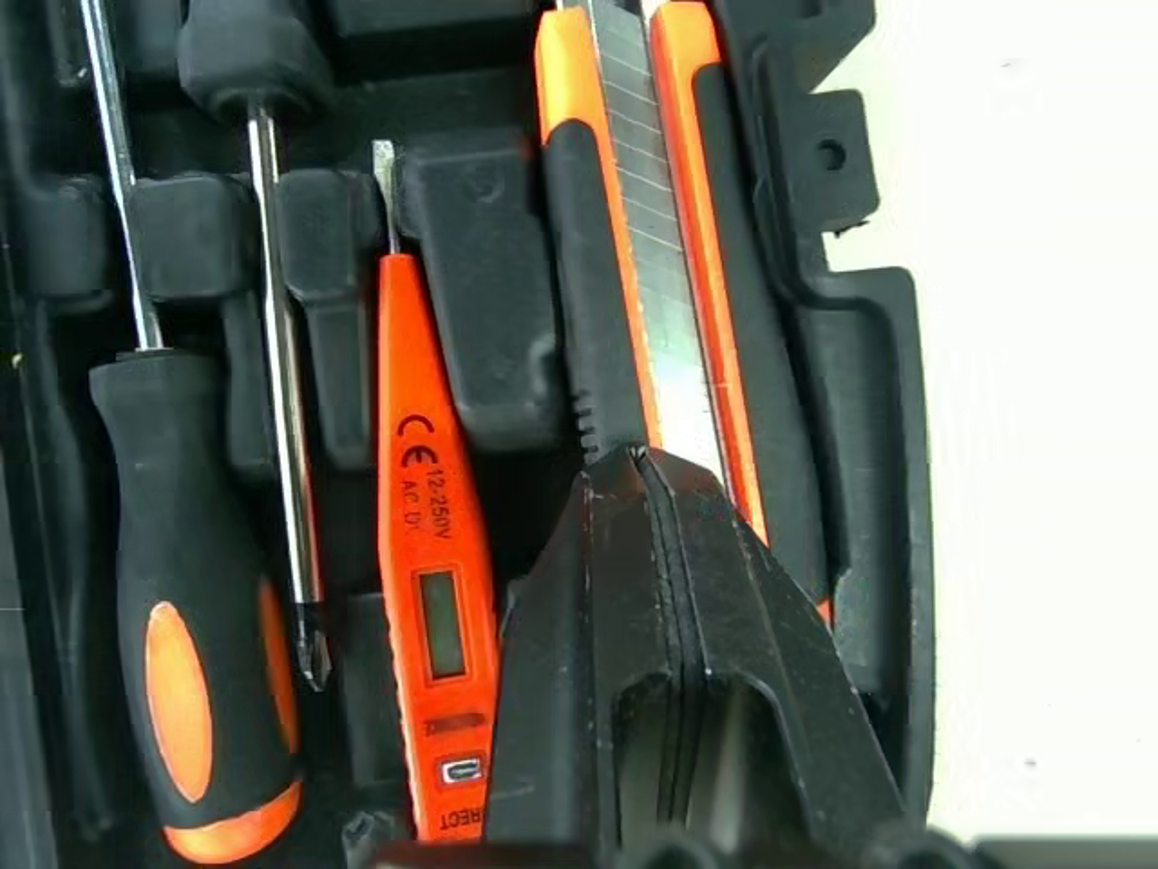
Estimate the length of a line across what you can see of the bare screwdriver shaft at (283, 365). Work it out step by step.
Actual span ≈ 9.5 cm
Edge pixels: (258, 105), (316, 689)
Apparent span = √((316 - 258)² + (689 - 105)²) = 587 px
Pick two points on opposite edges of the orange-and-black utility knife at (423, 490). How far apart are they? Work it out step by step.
Actual span ≈ 1.5 cm
Edge pixels: (378, 496), (473, 484)
Apparent span = √((473 - 378)² + (496 - 484)²) = 96 px
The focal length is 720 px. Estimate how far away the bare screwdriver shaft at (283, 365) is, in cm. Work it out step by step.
Depth = focal length · actual span / apparent span = 720 · 9.5 / 587 = 11.7 cm
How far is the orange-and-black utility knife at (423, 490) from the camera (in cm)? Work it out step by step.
Depth = focal length · actual span / apparent span = 720 · 1.5 / 96 = 11.2 cm
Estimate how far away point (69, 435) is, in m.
0.112
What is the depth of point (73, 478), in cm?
11.2
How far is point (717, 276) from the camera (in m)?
0.110
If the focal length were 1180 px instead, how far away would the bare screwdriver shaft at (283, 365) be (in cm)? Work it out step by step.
Depth = focal length · actual span / apparent span = 1180 · 9.5 / 587 = 19.1 cm
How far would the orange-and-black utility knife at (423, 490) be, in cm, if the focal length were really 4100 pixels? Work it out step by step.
Depth = focal length · actual span / apparent span = 4100 · 1.5 / 96 = 64.1 cm
